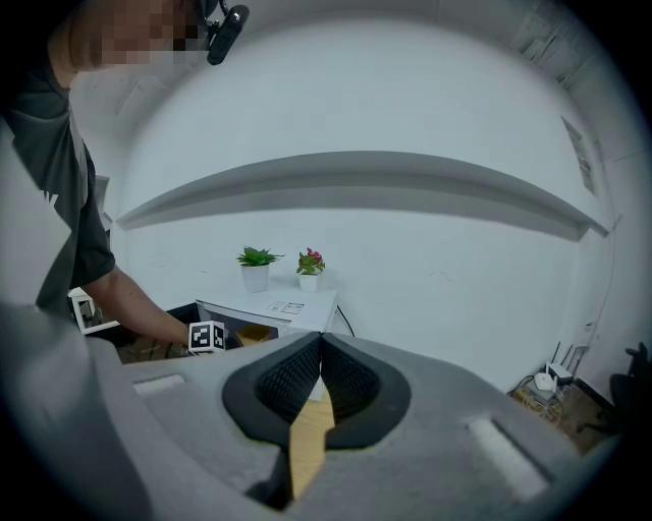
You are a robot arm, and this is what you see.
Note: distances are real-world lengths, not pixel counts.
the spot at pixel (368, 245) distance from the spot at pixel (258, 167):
21.3 inches
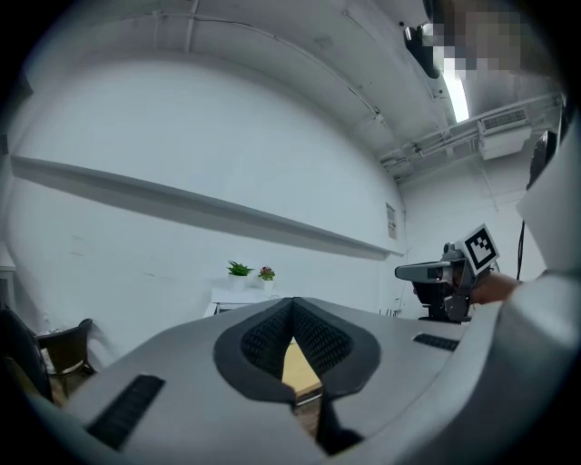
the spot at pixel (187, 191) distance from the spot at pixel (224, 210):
10.5 inches
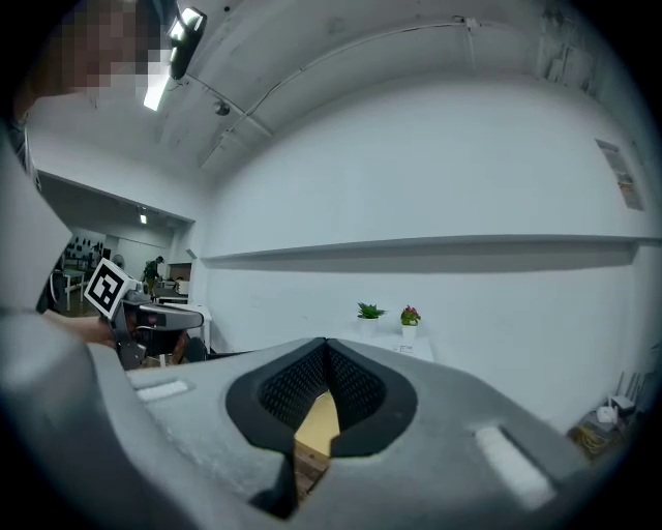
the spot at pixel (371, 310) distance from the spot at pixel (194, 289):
97.2 inches
